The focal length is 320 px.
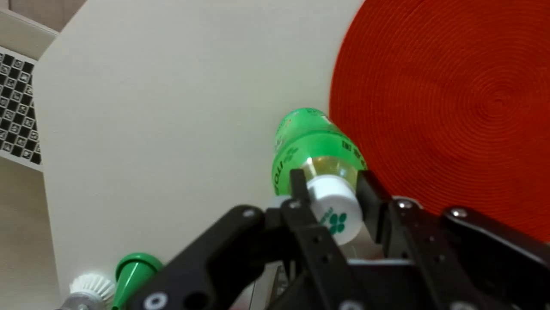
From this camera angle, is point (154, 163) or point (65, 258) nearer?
point (154, 163)

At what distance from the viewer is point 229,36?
348mm

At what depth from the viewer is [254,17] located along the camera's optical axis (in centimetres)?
34.1

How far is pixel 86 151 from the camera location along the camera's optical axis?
0.392m

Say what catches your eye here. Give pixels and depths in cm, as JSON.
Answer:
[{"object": "brush", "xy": [92, 286], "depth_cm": 42.1}]

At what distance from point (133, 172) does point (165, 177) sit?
4.1cm

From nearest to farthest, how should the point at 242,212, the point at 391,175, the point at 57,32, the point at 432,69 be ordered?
1. the point at 242,212
2. the point at 432,69
3. the point at 391,175
4. the point at 57,32

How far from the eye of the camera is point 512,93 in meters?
0.344

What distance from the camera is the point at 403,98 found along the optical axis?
13.85 inches

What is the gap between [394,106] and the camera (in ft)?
1.163

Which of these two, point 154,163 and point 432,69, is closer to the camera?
point 432,69

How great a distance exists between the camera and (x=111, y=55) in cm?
36.0

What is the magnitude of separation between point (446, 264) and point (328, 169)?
92 millimetres

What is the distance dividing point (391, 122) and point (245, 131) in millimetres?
168

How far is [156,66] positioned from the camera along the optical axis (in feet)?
1.183

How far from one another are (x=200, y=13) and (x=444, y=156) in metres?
0.319

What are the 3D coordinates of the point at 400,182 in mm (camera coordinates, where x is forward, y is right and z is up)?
(376, 148, -32)

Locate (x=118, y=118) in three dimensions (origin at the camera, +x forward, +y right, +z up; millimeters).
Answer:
(379, -189, 45)
